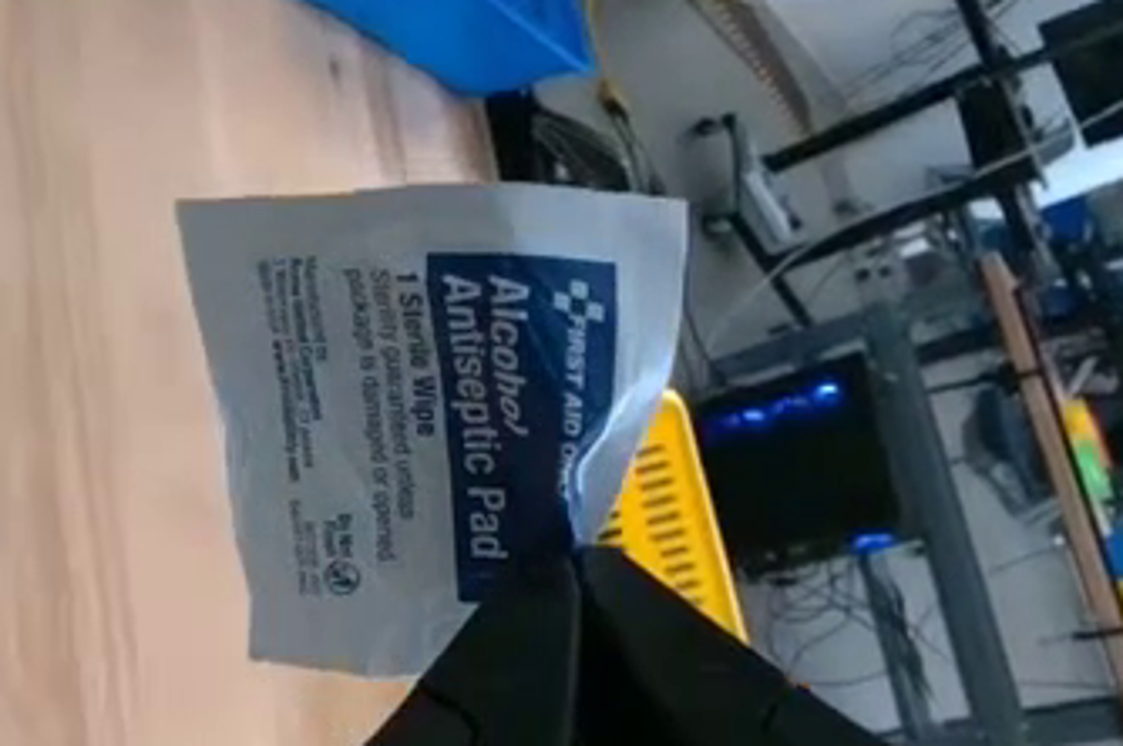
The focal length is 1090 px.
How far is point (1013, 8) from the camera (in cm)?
413.3
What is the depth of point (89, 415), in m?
0.266
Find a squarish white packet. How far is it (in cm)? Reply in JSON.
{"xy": [435, 425], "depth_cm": 11.0}
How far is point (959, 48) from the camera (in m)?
4.469
